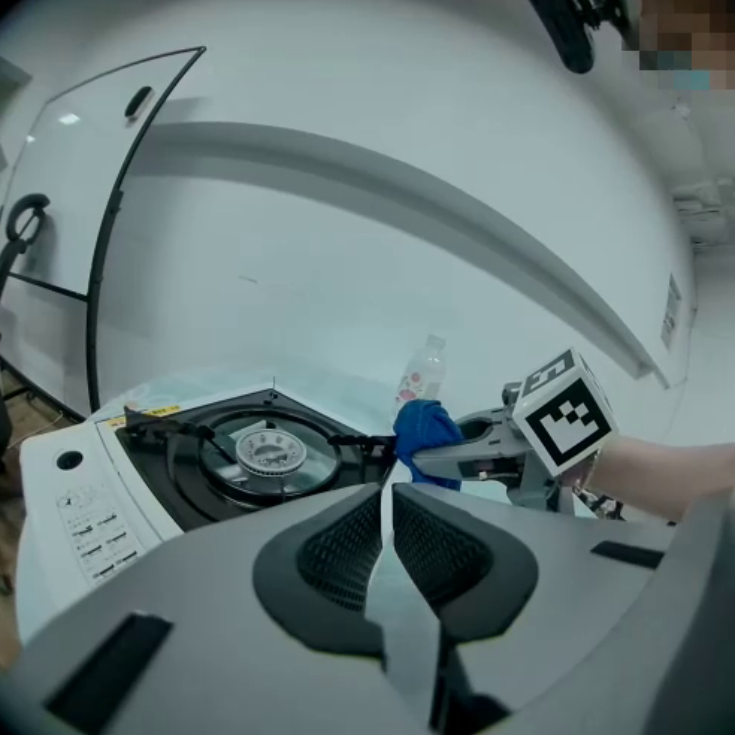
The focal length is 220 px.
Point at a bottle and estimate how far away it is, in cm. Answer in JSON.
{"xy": [422, 380], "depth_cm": 44.0}
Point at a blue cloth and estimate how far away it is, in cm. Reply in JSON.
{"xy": [422, 425], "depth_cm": 24.2}
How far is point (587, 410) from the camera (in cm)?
12.9
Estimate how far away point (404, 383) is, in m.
0.467
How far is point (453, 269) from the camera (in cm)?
80.0
